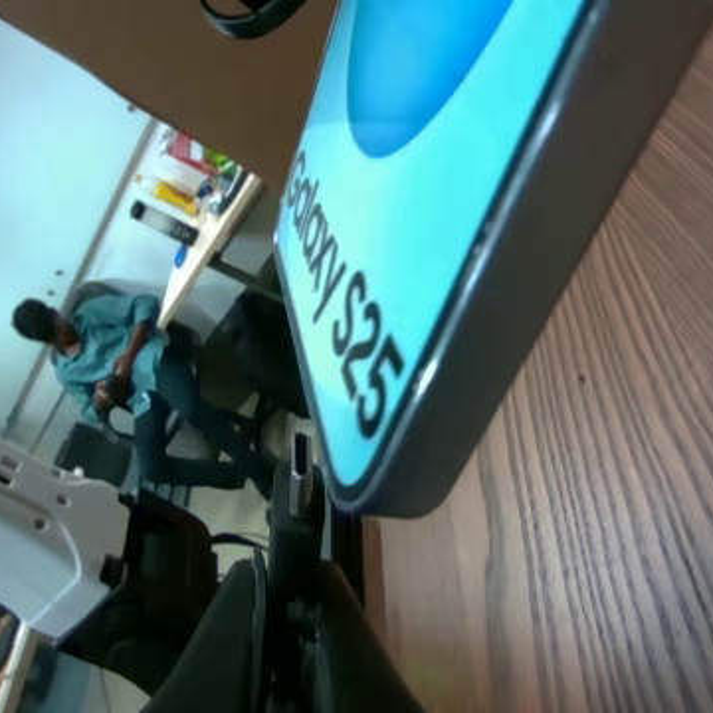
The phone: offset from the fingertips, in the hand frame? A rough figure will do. 1 centimetre right, 7 centimetres up, 2 centimetres back
